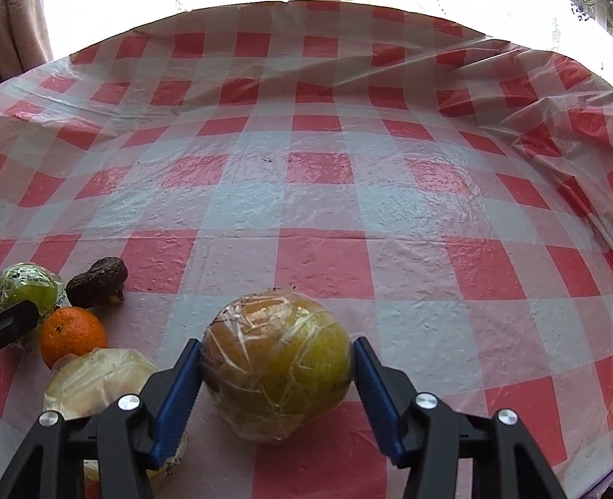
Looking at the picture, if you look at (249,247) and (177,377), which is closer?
(177,377)

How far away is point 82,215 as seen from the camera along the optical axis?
0.219 m

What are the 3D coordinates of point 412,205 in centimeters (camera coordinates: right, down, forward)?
(8.4, -3.5, 22.1)

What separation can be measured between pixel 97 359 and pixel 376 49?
0.535 meters

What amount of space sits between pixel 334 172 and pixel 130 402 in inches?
9.03

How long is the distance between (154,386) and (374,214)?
17.9 cm

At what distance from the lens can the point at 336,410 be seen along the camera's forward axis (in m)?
0.118

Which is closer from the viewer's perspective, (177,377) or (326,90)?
(177,377)

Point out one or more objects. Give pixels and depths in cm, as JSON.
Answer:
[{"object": "yellow-orange wrapped fruit", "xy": [277, 370], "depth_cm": 8.9}, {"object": "dark wrinkled fruit", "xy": [99, 282], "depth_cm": 13.3}, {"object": "red-and-white checked plastic tablecloth", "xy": [319, 186], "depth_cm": 23.4}]

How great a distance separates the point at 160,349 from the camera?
0.135 metres

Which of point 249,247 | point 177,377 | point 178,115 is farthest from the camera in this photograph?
point 178,115

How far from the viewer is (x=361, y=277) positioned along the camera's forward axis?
0.170 m

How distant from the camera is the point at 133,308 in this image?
0.152 metres

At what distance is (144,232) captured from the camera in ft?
0.649

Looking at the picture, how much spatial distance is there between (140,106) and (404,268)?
1.455 ft

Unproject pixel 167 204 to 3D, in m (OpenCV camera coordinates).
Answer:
(-0.113, -0.039, 0.222)

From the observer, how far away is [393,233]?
197 mm

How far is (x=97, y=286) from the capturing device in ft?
0.436
